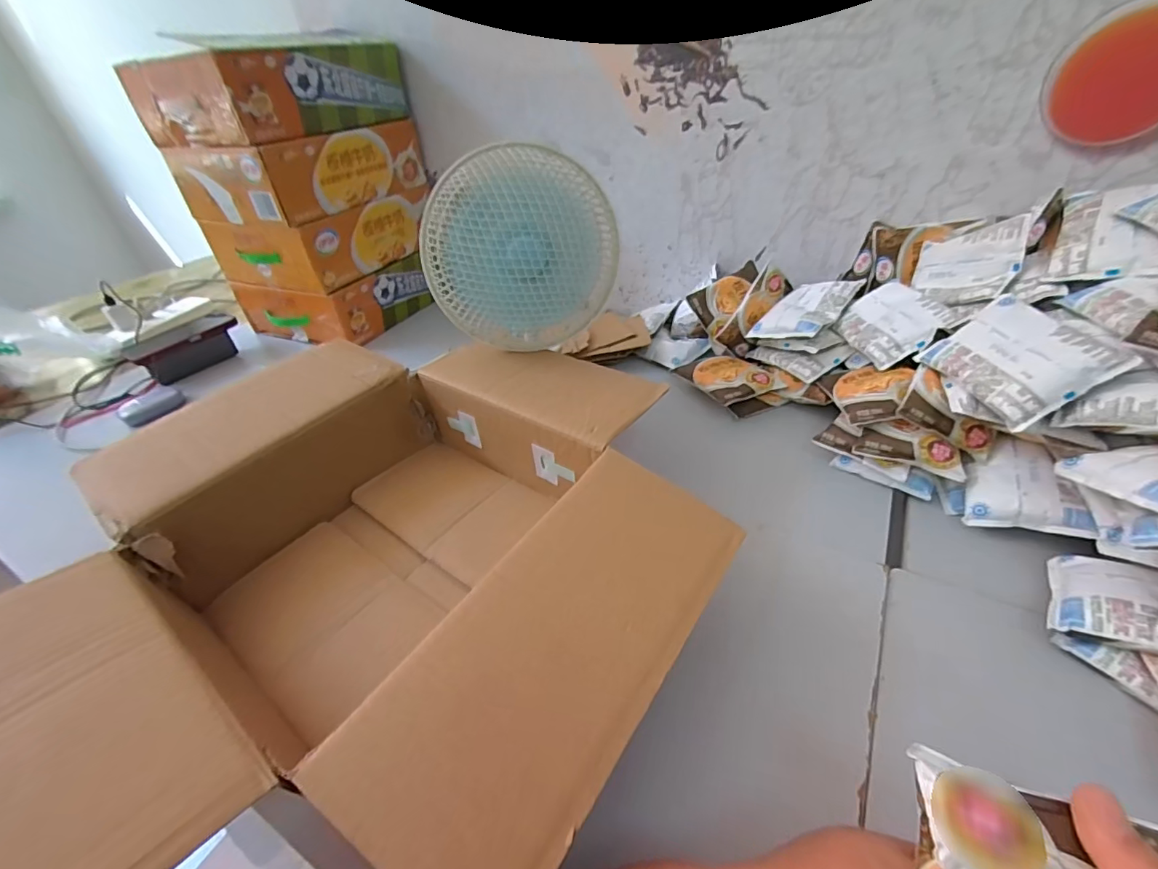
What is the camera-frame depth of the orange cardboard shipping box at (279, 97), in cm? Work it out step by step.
Edge pixels: (122, 88), (404, 83)
Actual size across the line of sight ≈ 46.1 cm
Size in pixels = √((404 - 122)² + (88 - 83)²) = 282 px
Focal length ≈ 490 px
Depth = focal length · actual size / size in pixels = 490 · 46.1 / 282 = 80.1 cm
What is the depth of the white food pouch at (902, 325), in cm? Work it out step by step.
Edge pixels: (868, 362), (938, 302)
Actual size across the line of sight ≈ 10.9 cm
Size in pixels = √((938 - 868)² + (362 - 302)²) = 92 px
Depth = focal length · actual size / size in pixels = 490 · 10.9 / 92 = 58.1 cm
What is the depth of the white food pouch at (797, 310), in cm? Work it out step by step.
Edge pixels: (746, 337), (864, 282)
Actual size across the line of sight ≈ 17.2 cm
Size in pixels = √((864 - 746)² + (337 - 282)²) = 130 px
Depth = focal length · actual size / size in pixels = 490 · 17.2 / 130 = 64.8 cm
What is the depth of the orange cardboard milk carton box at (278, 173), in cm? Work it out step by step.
Edge pixels: (181, 194), (424, 164)
Actual size across the line of sight ≈ 43.4 cm
Size in pixels = √((424 - 181)² + (194 - 164)²) = 245 px
Depth = focal length · actual size / size in pixels = 490 · 43.4 / 245 = 86.8 cm
